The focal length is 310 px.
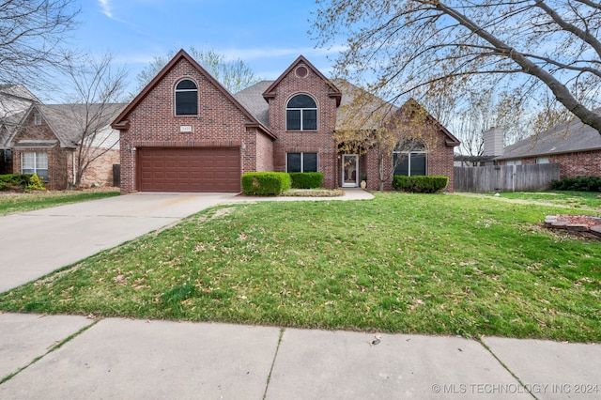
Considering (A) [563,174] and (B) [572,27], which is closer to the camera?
(B) [572,27]

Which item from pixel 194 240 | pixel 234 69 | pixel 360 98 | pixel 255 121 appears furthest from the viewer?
pixel 234 69

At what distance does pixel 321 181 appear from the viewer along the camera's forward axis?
56.4 ft

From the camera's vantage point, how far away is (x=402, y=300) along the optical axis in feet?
11.9

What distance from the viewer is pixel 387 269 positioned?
450 cm

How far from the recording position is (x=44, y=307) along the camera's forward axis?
3.49 metres

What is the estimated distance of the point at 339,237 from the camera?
19.7 feet

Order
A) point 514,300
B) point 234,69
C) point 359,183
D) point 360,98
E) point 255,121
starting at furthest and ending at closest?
point 234,69
point 359,183
point 255,121
point 360,98
point 514,300

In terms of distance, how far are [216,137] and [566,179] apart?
20.9m

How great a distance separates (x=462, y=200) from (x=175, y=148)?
12933 mm

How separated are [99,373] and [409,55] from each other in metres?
7.73

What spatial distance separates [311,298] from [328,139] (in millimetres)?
14887

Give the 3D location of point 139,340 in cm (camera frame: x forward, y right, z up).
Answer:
(287, -148, -129)

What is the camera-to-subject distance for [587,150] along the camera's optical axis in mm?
18859

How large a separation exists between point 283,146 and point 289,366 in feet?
52.3

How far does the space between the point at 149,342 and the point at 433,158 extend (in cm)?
1711

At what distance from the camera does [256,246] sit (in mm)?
5457

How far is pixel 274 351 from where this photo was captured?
2.70 meters

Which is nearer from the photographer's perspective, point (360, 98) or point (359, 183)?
point (360, 98)

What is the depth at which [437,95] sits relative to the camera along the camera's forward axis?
7.00 m

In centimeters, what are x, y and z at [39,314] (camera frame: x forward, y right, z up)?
(340, -284, -124)

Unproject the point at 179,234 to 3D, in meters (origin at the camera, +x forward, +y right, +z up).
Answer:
(6.39, -2.47, -0.70)

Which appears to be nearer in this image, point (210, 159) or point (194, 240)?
point (194, 240)
